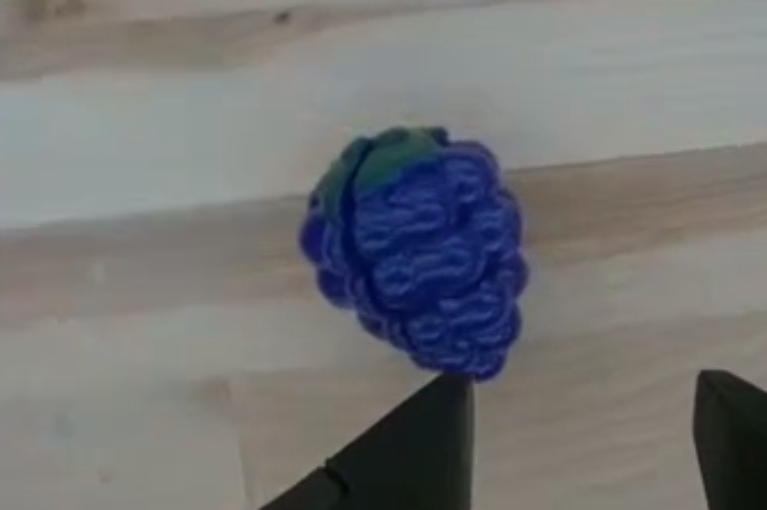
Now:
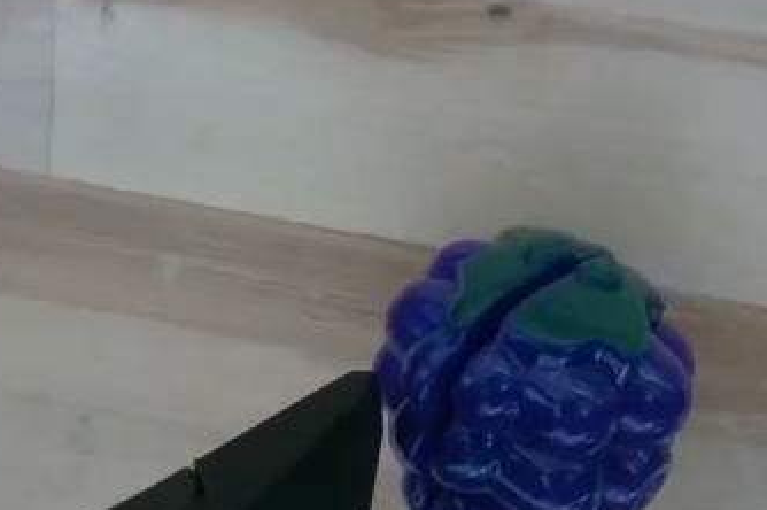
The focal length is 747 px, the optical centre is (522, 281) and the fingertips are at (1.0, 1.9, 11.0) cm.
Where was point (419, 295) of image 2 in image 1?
[310, 224]
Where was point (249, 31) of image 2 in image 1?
[106, 79]
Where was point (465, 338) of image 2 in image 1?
[341, 218]
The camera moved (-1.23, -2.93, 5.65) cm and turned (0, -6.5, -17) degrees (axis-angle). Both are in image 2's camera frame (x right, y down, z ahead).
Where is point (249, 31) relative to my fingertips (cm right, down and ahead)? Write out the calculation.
In image 1: (106, 79)
Lens distortion: small, but the parallax is too slight for a reliable depth
Depth by eye ≈ 14.2 cm
Right of the camera = (x − centre x) × depth ÷ focal length = (249 − 522) × 14.2 ÷ 747 = -5.2 cm
Down from the camera = (y − centre y) × depth ÷ focal length = (31 − 281) × 14.2 ÷ 747 = -4.8 cm
From the fingertips = (right, down, depth) − fingertips = (-5.2, -4.8, 14.2) − (1.0, 1.9, 11.0) = (-6.2, -6.7, 3.2) cm
Would closing now pinch that exact spot? no
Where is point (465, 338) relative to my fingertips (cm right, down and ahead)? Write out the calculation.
In image 1: (341, 218)
Lens distortion: small
Corrected for the turn = (341, 218) rotated by (0, 6.5, 17) degrees = (453, 182)
Disparity in y = 182 − 338 = -156 px
Pixels from centre = 182 − 281 = -99 px
Depth = (focal length × move down − pixels from centre × move ahead) ÷ disparity = (747 × (-2.93) − (-99) × 5.65) ÷ (-156) = (-2188.71 − (-559.35)) ÷ (-156) = -1629.36 ÷ (-156) = 10.4 cm
Right of the camera = (x − centre x) × depth ÷ focal length = (465 − 522) × 10.4 ÷ 747 = -0.8 cm
Down from the camera = (y − centre y) × depth ÷ focal length = (338 − 281) × 10.4 ÷ 747 = 0.8 cm
From the fingertips = (right, down, depth) − fingertips = (-0.8, 0.8, 10.4) − (1.0, 1.9, 11.0) = (-1.8, -1.1, -0.6) cm
Would closing now pinch that exact spot? maybe
